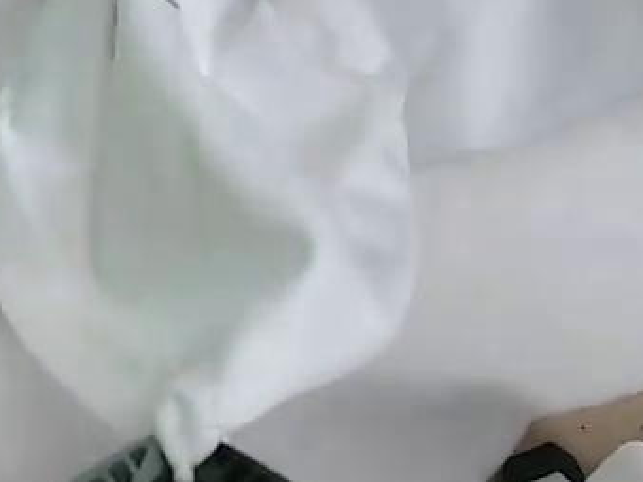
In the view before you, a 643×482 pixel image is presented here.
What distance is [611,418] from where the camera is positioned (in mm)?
225

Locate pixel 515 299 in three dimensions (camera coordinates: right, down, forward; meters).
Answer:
(0.046, 0.014, 0.211)

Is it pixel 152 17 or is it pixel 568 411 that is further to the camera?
pixel 568 411

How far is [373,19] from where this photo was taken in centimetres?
17.8

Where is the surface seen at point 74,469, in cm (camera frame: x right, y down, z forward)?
(-6.5, 6.0, 21.7)

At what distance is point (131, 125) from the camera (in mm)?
161

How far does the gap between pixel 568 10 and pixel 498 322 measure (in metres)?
0.072

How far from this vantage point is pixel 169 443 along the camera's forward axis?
0.403 feet

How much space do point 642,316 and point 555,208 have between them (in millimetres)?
37

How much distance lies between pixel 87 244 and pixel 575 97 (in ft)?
0.361

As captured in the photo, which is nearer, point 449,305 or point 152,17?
point 152,17

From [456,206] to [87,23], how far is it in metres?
0.091

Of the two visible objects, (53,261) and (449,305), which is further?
(449,305)

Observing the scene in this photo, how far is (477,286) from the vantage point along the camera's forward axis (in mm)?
209

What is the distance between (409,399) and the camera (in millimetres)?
218

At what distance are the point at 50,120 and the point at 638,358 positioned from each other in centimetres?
15.1

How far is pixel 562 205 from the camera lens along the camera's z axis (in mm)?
204

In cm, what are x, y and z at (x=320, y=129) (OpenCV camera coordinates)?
(0.0, -2.1, 16.6)

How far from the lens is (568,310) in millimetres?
213

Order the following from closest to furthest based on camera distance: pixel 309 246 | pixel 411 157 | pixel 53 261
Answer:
pixel 309 246, pixel 53 261, pixel 411 157

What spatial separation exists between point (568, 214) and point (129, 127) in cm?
10.4

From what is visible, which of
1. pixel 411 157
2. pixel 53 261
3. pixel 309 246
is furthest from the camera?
pixel 411 157

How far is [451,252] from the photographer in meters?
0.206
